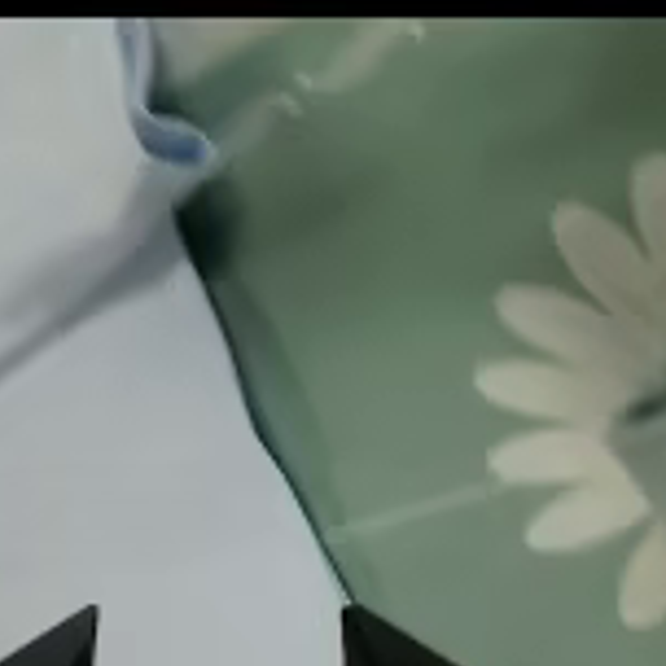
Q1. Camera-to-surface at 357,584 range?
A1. 28.5cm.

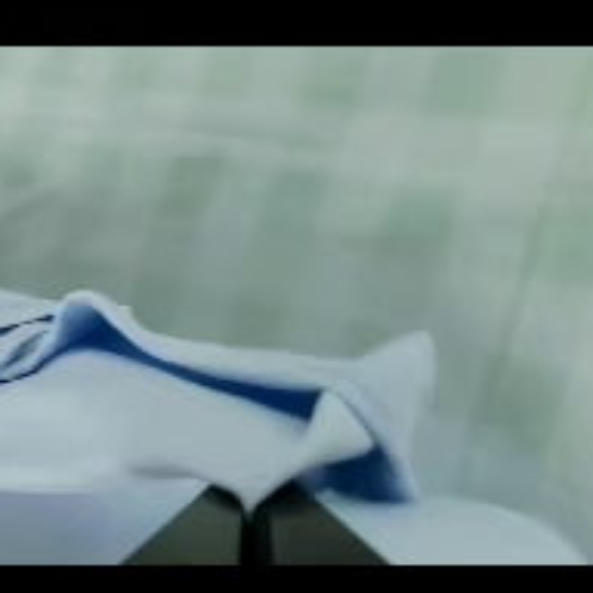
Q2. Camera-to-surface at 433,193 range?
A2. 40.1cm.

